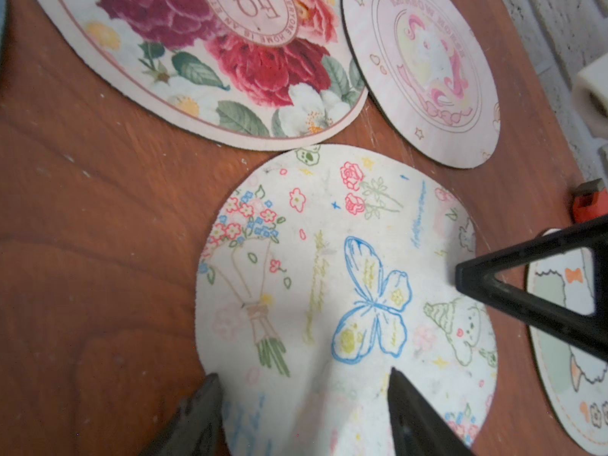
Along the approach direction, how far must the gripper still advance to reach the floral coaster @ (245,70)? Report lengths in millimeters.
The floral coaster @ (245,70) is 90 mm ahead.
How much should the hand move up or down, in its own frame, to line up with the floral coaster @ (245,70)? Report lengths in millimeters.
Move 99 mm up.
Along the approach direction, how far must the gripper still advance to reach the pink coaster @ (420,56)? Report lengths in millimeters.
The pink coaster @ (420,56) is 179 mm ahead.
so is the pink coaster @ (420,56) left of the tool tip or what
Nope
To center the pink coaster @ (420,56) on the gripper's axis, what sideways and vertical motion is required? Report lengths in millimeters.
It's 90 mm right and 114 mm up in the gripper's frame.
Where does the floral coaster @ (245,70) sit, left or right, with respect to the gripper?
I'd say left.
